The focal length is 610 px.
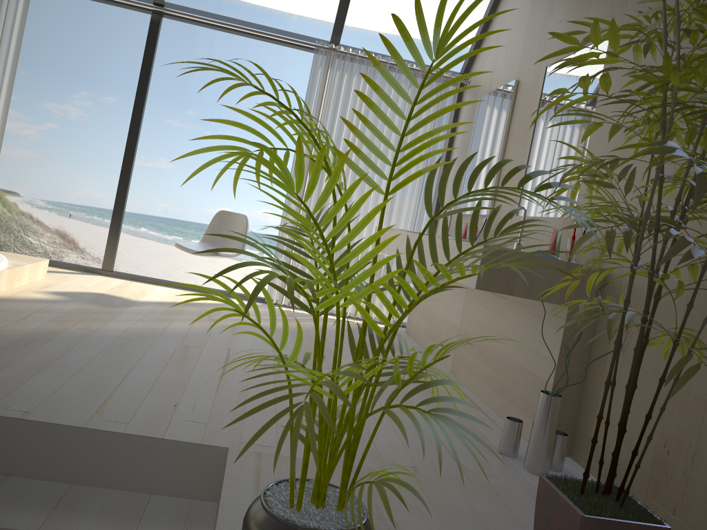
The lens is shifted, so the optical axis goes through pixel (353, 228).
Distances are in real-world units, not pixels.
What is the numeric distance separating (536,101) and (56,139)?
12583mm

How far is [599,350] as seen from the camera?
241cm

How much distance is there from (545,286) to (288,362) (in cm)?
157

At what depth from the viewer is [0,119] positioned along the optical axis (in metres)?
4.47

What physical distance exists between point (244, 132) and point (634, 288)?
13395mm

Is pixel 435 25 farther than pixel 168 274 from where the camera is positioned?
No

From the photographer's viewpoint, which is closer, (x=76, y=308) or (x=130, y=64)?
(x=76, y=308)

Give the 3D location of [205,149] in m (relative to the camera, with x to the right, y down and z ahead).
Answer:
(-0.33, -0.18, 1.38)

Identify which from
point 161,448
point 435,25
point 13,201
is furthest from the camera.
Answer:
point 13,201

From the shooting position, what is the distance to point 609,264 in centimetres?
246

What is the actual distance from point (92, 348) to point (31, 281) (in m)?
1.51

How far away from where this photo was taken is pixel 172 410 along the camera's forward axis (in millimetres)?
2118

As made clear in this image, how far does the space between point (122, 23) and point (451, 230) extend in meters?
12.0

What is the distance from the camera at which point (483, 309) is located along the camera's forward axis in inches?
131

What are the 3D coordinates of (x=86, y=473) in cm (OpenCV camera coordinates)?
(-80, 73, 183)

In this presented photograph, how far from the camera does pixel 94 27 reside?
13619mm

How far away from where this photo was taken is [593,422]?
7.75 ft

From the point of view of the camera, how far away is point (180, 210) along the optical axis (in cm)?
1466

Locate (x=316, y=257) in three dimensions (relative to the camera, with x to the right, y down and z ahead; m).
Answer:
(-0.07, 0.05, 1.14)

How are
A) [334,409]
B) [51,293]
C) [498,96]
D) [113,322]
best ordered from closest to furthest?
[334,409] < [113,322] < [51,293] < [498,96]

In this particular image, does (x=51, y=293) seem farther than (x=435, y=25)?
Yes

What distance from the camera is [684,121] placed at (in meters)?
1.42

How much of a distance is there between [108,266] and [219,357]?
217cm
